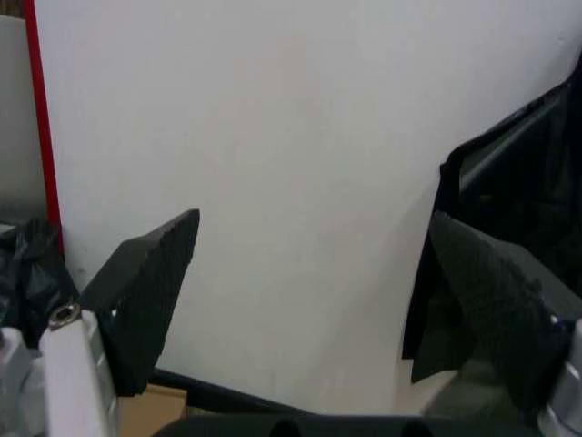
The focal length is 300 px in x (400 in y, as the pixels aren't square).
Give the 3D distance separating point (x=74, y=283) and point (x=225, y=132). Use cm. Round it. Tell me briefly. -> Just about 39 centimetres.
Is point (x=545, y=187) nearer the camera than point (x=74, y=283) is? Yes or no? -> yes
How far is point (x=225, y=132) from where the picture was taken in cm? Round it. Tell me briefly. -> Depth: 45 centimetres.
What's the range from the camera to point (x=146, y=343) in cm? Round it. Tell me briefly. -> I'd estimate 9 centimetres.
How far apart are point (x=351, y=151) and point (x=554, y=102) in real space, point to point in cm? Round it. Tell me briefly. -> Best guess: 25 centimetres.
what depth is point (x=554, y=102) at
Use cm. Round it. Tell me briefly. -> About 37 centimetres.
